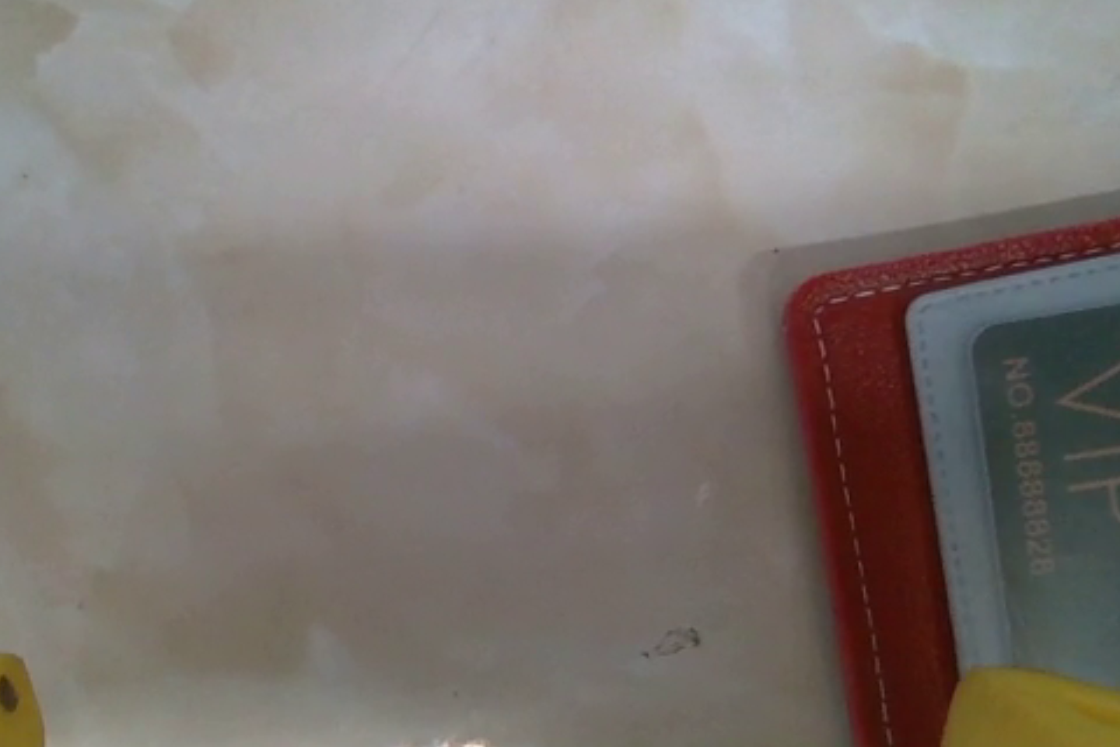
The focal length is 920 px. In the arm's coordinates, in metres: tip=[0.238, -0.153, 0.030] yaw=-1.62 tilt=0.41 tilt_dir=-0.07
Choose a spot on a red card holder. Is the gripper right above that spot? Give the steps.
Red card holder: at (843, 318)
Going straight down, the gripper lands at: (489, 639)
Gap right in the image ≈ 0.042 m
Gap up in the image ≈ 0.039 m
Image right, in the arm's axes = (cos(yaw), sin(yaw)) = (cos(-1.62), sin(-1.62)) = (-0.049, -0.999)
Image up, in the arm's axes = (-sin(yaw), cos(yaw)) = (0.999, -0.049)
Move = gap right × image right + gap up × image up = 0.042 × (-0.049, -0.999) + 0.039 × (0.999, -0.049) = (0.037, -0.044) m
Target = tip + move = (0.238, -0.153) + (0.037, -0.044) = (0.275, -0.197) m
Distance to move = √(0.037² + (-0.044)²) = 0.057 m
Lined up (within 0.02 m)? 0.057 ≥ 0.02, so no
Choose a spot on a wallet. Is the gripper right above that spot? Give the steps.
Wallet: at (995, 435)
Going straight down, the gripper lands at: (489, 639)
Gap right in the image ≈ 0.057 m
Gap up in the image ≈ 0.026 m
Image right, in the arm's axes = (cos(yaw), sin(yaw)) = (cos(-1.62), sin(-1.62)) = (-0.049, -0.999)
Image up, in the arm's axes = (-sin(yaw), cos(yaw)) = (0.999, -0.049)
Move = gap right × image right + gap up × image up = 0.057 × (-0.049, -0.999) + 0.026 × (0.999, -0.049) = (0.023, -0.058) m
Target = tip + move = (0.238, -0.153) + (0.023, -0.058) = (0.261, -0.211) m
Distance to move = √(0.023² + (-0.058)²) = 0.062 m
Lined up (within 0.02 m)? 0.062 ≥ 0.02, so no
